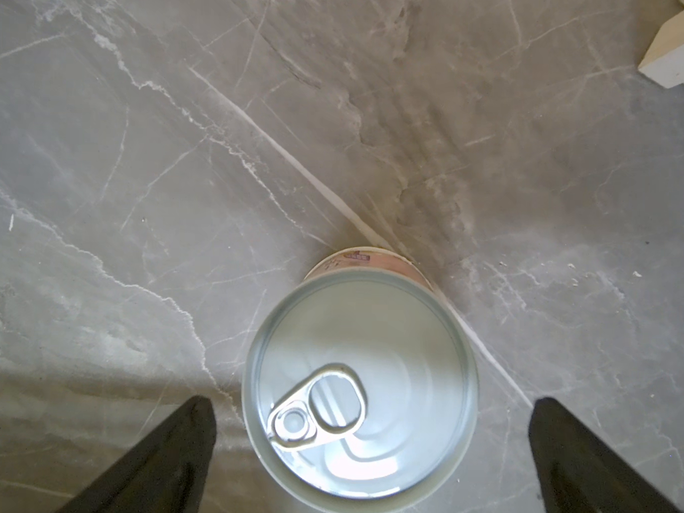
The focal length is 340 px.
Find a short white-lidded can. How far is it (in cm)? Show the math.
Location: (360, 382)
Edges: (281, 302), (443, 482)
Size in the image = sqrt((443 - 281)^2 + (482 - 302)^2) = 242 px
True size: about 7.7 cm
Depth = focal length * true size / size in the image = 340 * 7.7 / 242 = 10.8 cm
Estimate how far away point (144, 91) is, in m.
0.168
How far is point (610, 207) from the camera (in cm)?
17.0
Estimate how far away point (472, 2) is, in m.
0.167
